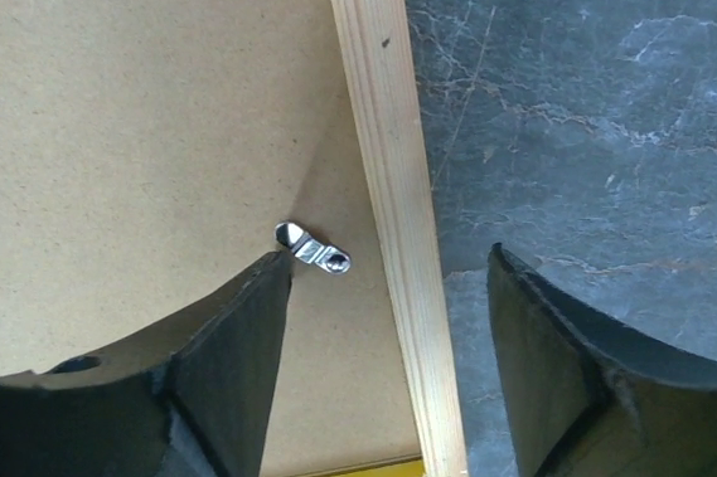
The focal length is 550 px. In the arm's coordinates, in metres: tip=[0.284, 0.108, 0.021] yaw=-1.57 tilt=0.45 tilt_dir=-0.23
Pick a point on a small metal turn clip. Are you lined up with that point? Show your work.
Small metal turn clip: at (315, 253)
Spot straight below the gripper: (384, 246)
Error right in the image ≈ -0.020 m
Error up in the image ≈ -0.001 m
Image right, in the arm's axes = (cos(yaw), sin(yaw)) = (cos(-1.57), sin(-1.57)) = (0.001, -1.000)
Image up, in the arm's axes = (-sin(yaw), cos(yaw)) = (1.000, 0.001)
Move = error right × image right + error up × image up = -0.020 × (0.001, -1.000) + (-0.001) × (1.000, 0.001) = (-0.001, 0.020) m
Target = tip + move = (0.284, 0.108) + (-0.001, 0.020) = (0.283, 0.128) m
Distance to move = √((-0.001)² + 0.020²) = 0.02002 m
Lined up (within 0.02 m)? 0.02002 ≥ 0.02, so no
